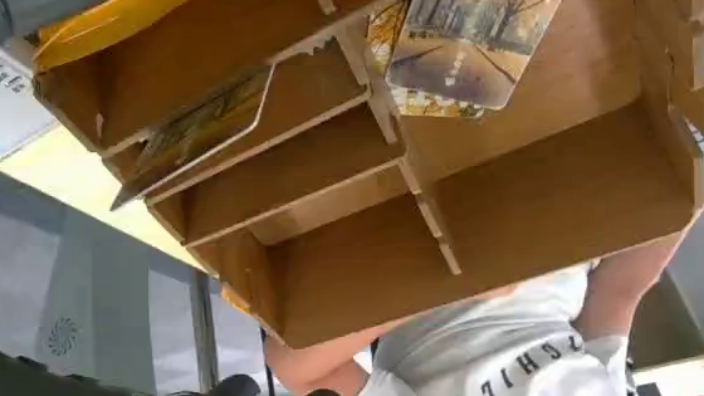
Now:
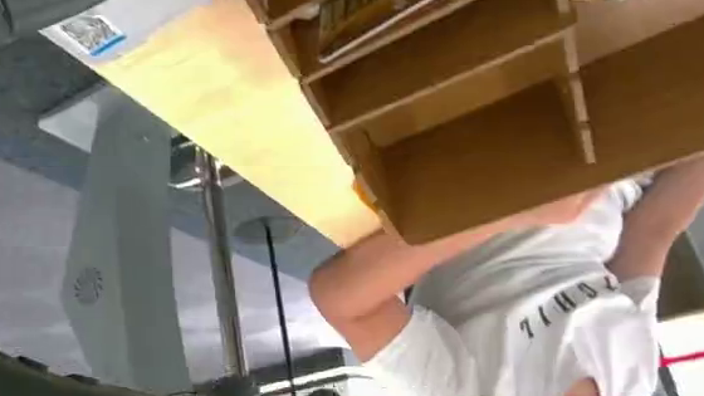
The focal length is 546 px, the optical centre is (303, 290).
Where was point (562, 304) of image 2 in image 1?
[525, 366]
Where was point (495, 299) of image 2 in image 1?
[455, 362]
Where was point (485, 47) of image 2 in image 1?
[322, 172]
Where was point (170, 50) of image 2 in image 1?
[64, 148]
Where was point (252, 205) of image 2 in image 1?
hidden
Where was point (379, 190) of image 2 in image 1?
[259, 292]
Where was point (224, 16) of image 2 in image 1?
hidden
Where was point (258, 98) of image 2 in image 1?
hidden
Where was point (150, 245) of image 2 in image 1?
[127, 296]
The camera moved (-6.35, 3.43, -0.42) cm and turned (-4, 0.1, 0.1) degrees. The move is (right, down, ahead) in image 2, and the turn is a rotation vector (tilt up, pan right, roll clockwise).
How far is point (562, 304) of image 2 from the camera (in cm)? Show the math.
Same point in image 1: (525, 366)
Lens distortion: small
Corrected for the turn = (525, 366) rotated by (4, -0.1, -0.1) degrees = (522, 327)
Parallax in x = 522 − 562 = -40 px
Pixels from centre = 522 − 303 = 219 px
Depth = (focal length × move right − pixels from centre × move ahead) ÷ parallax = (546 × (-6.35) − 219 × (-0.42)) ÷ (-40) = (-3467.1 − (-91.98)) ÷ (-40) = -3375.12 ÷ (-40) = 84.4 cm
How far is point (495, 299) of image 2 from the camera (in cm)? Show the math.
Same point in image 1: (455, 362)
Lens distortion: small
Corrected for the turn = (455, 362) rotated by (4, -0.1, -0.1) degrees = (453, 323)
Parallax in x = 453 − 495 = -42 px
Pixels from centre = 453 − 303 = 150 px
Depth = (focal length × move right − pixels from centre × move ahead) ÷ parallax = (546 × (-6.35) − 150 × (-0.42)) ÷ (-42) = (-3467.1 − (-63)) ÷ (-42) = -3404.1 ÷ (-42) = 81.0 cm
